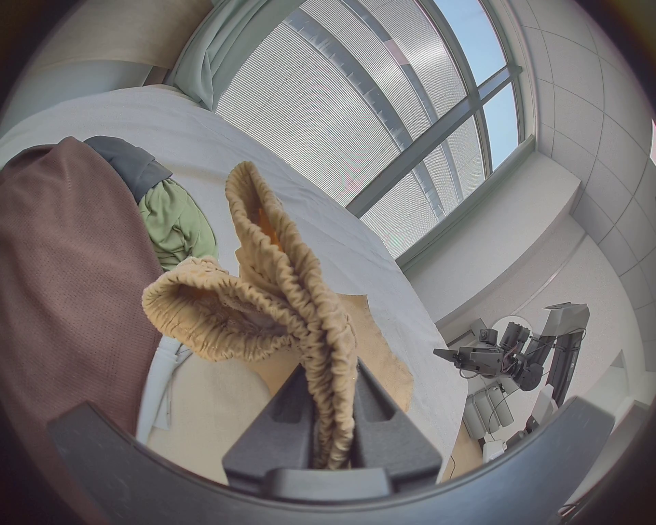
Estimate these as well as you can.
[request] Depth reading at the point at (202, 398)? Measure in cm.
[reply] 11.3 centimetres.
[request] Can you tell how far the point at (407, 286) is from the camera? Measure in cm.
[reply] 110.0 centimetres.
[request] Range to the point at (346, 218)? Measure in cm.
[reply] 109.0 centimetres.
[request] Give me the depth of the point at (436, 300). Measure in cm.
[reply] 180.5 centimetres.
[request] Please estimate how far the point at (202, 398) lies from the point at (407, 286). Measure in cm.
[reply] 117.4 centimetres.
